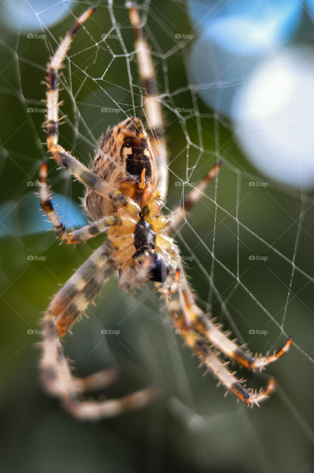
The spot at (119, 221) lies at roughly 3 cm from the camera.
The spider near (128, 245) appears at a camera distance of 4 cm.
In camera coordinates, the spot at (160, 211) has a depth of 4 cm.
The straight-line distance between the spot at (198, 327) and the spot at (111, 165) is 2 cm.
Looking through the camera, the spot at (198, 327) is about 4 cm away.
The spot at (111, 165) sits 3 cm from the camera.
